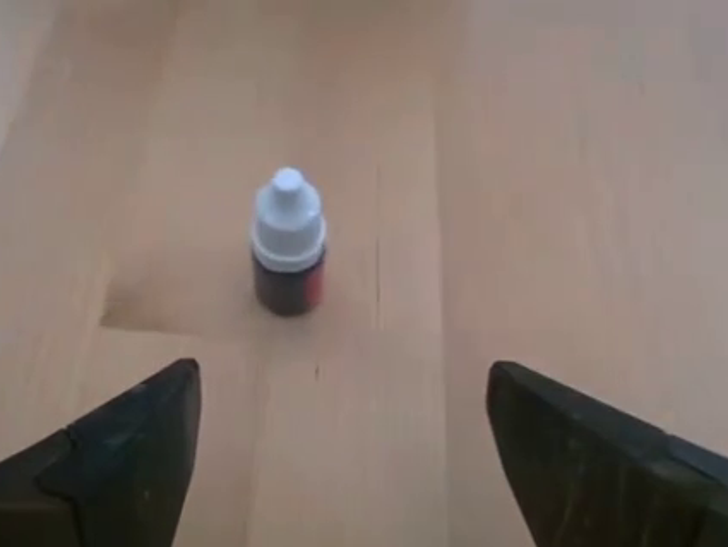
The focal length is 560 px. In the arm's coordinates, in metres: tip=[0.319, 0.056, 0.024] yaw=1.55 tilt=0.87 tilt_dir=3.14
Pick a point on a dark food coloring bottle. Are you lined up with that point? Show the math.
Dark food coloring bottle: at (288, 244)
Spot straight below the gripper: (334, 449)
Gap right in the image ≈ -0.012 m
Gap up in the image ≈ 0.035 m
Image right, in the arm's axes = (cos(yaw), sin(yaw)) = (cos(1.55), sin(1.55)) = (0.021, 1.000)
Image up, in the arm's axes = (-sin(yaw), cos(yaw)) = (-1.000, 0.021)
Move = gap right × image right + gap up × image up = -0.012 × (0.021, 1.000) + 0.035 × (-1.000, 0.021) = (-0.035, -0.011) m
Goal = tip + move = (0.319, 0.056) + (-0.035, -0.011) = (0.284, 0.045) m
Distance to move = √((-0.035)² + (-0.011)²) = 0.037 m
Lined up (within 0.02 m)? 0.037 ≥ 0.02, so no
